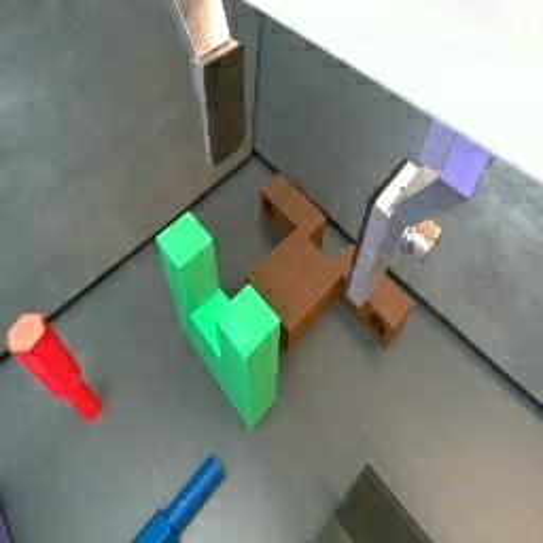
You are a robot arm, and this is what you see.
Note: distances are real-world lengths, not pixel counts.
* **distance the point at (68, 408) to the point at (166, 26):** 0.308 metres
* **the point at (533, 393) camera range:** 0.282 metres
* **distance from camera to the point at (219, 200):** 0.402 metres
